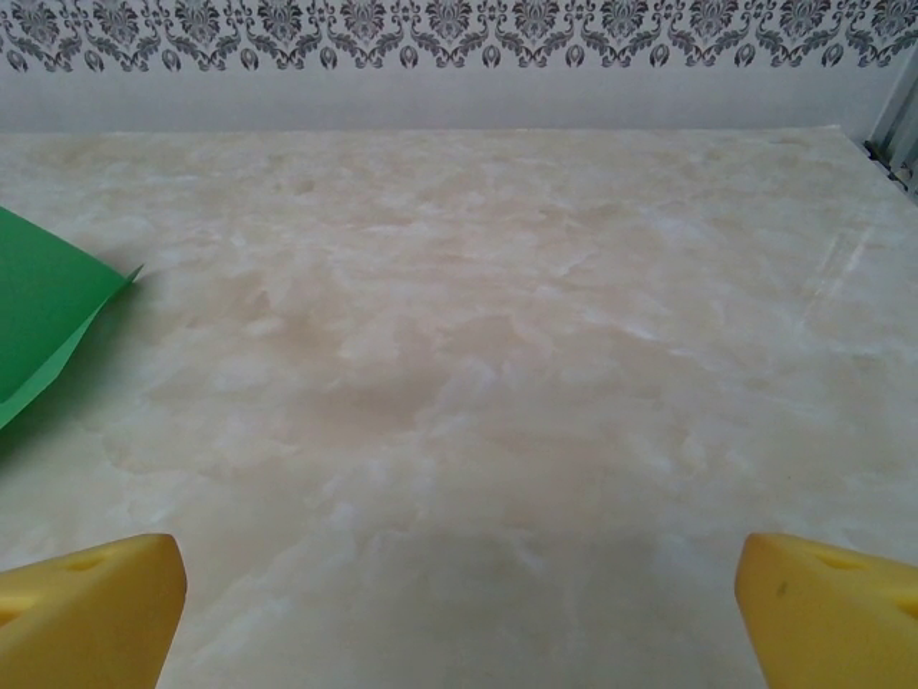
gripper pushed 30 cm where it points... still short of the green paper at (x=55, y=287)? No
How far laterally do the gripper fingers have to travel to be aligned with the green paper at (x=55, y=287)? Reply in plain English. The horizontal offset in the image from the tool tip to the green paper at (x=55, y=287) is 7.3 in to the left.
